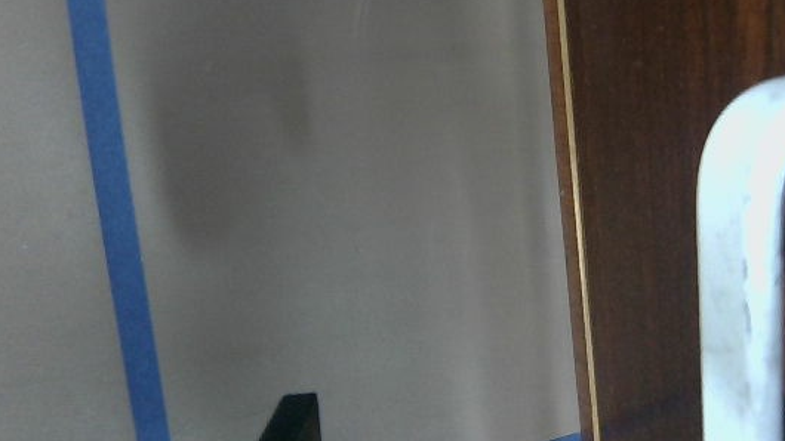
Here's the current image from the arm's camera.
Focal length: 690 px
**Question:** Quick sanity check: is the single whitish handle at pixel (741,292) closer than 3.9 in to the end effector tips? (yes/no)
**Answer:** Yes

